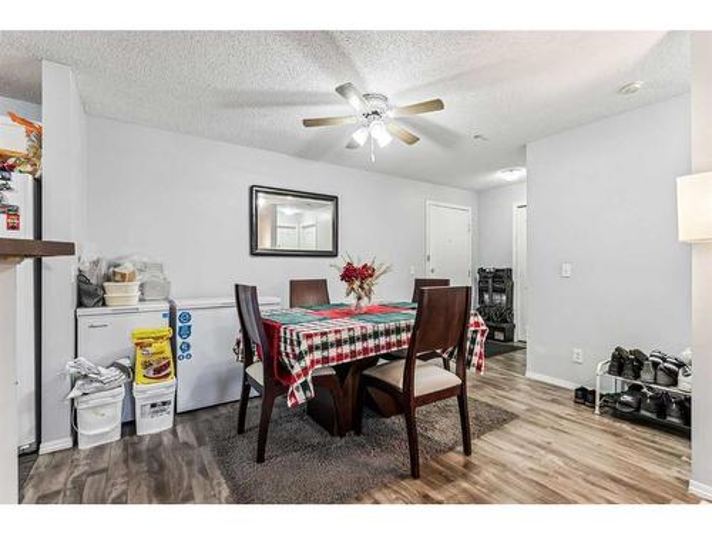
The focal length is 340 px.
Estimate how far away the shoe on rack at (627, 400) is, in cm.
239.5
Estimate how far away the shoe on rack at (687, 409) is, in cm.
221.5
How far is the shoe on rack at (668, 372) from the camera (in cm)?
221.5
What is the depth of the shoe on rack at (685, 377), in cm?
216.2
